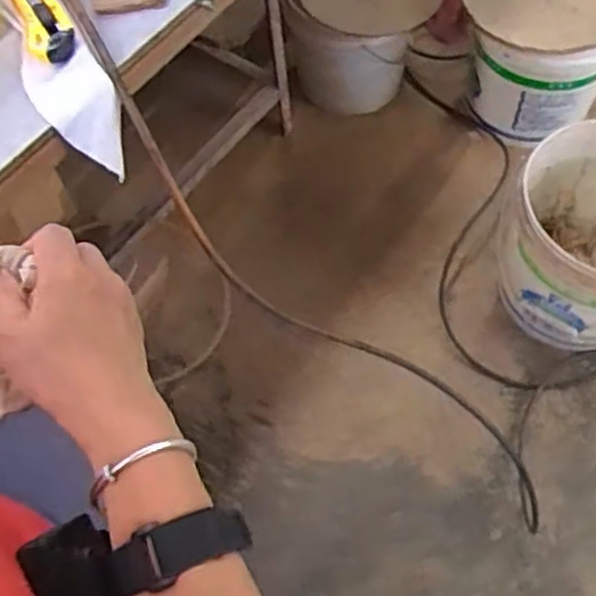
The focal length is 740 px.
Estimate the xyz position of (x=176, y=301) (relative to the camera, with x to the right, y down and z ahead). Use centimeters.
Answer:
(-21.9, 0.5, 134.3)

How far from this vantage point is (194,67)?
1.489 meters

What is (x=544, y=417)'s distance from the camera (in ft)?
4.018

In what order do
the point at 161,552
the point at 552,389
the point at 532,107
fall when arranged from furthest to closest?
the point at 532,107 → the point at 552,389 → the point at 161,552

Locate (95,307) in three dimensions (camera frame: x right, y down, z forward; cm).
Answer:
(-10.3, 0.4, 38.3)

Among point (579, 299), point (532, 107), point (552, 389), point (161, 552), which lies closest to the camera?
point (161, 552)

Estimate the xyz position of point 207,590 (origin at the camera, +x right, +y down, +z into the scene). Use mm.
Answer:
(-39, 129, 334)

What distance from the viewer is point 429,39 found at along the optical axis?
1.692m

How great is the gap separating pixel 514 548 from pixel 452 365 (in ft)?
1.031

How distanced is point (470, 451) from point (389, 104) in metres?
0.769

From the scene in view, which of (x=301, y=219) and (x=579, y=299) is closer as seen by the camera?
(x=579, y=299)

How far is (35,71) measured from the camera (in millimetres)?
636

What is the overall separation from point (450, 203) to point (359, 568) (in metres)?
0.705

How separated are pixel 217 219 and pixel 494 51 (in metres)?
0.614

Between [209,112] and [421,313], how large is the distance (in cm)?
62.9

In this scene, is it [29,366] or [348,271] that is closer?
[29,366]

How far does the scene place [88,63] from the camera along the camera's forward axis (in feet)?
2.104

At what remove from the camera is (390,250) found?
1.433 m

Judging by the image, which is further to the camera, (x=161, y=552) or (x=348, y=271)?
(x=348, y=271)

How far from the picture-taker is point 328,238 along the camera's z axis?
1.461 metres

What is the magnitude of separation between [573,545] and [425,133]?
2.747ft

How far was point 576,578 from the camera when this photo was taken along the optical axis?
112.3 centimetres

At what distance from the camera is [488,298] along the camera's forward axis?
1359 mm
